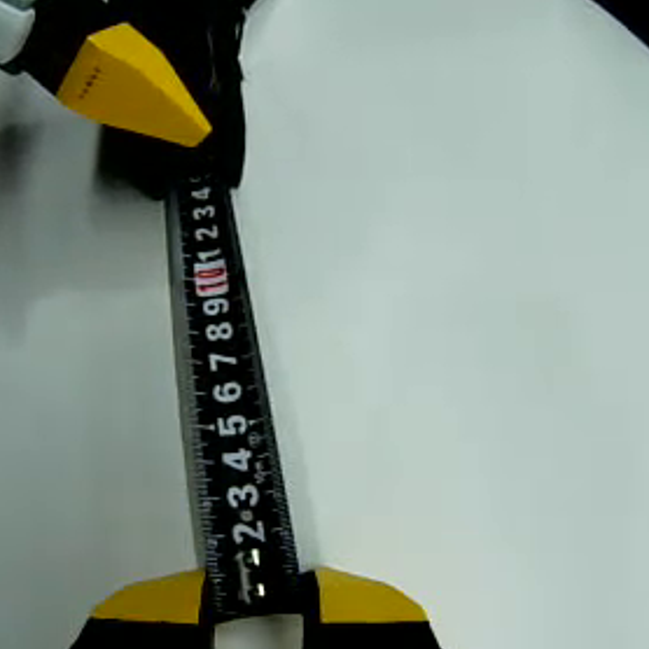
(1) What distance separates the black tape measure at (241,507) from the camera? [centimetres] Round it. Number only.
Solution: 11
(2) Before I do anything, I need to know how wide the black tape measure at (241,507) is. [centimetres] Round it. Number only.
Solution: 2
